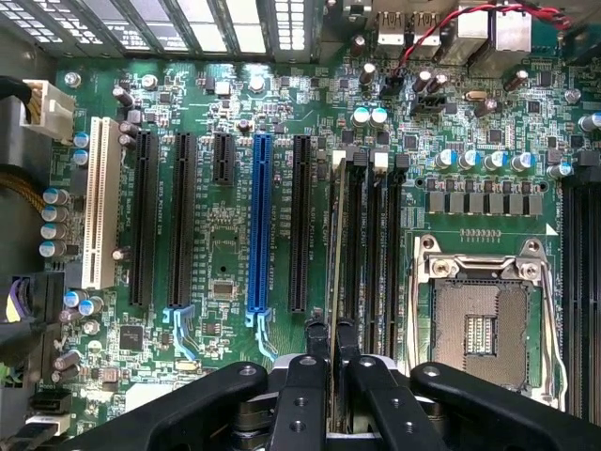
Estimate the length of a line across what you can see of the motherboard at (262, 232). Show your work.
Physical span ≈ 26.5 cm
Edges: (64, 242), (562, 217)
Span in the image = √((562 − 64)² + (242 − 217)²) = 499 px
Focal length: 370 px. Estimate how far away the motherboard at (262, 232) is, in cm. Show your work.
Distance from the camera = focal length × physical span / span in the image = 370 × 26.5 / 499 = 19.6 cm
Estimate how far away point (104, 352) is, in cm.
19.3
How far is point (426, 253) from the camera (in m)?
0.192
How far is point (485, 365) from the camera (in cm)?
19.0
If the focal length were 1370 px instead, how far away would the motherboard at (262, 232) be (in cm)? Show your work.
Distance from the camera = focal length × physical span / span in the image = 1370 × 26.5 / 499 = 72.8 cm
